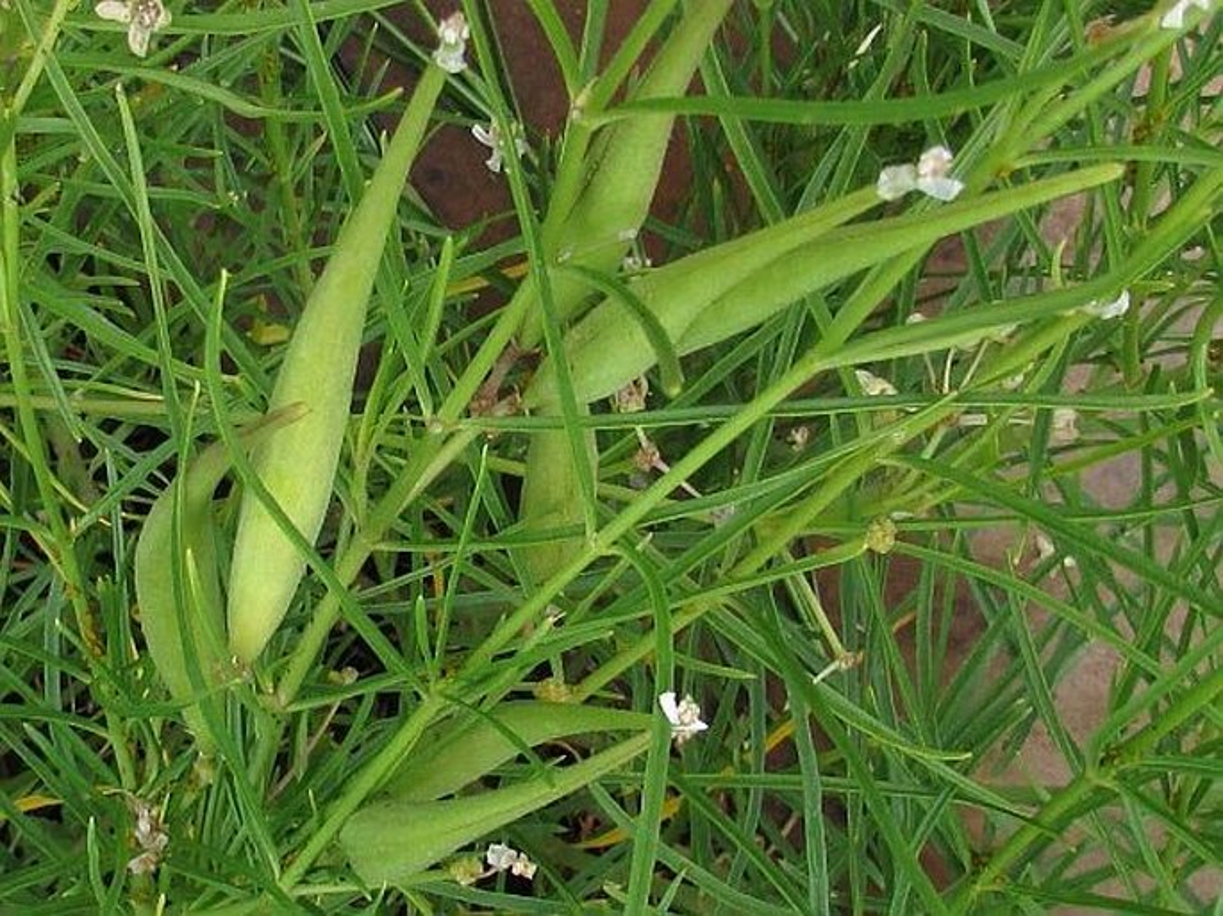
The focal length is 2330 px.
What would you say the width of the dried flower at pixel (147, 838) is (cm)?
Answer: About 0.6 cm.
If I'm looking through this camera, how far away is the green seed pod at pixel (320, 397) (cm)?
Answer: 31.4 cm or so.
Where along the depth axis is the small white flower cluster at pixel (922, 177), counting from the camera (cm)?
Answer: Roughly 27.2 cm.
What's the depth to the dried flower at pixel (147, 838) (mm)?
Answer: Close to 373 mm.
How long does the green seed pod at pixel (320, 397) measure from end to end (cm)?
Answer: It's about 8.4 cm long.
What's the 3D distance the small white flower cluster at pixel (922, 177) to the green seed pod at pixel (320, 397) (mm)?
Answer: Roughly 90 mm.
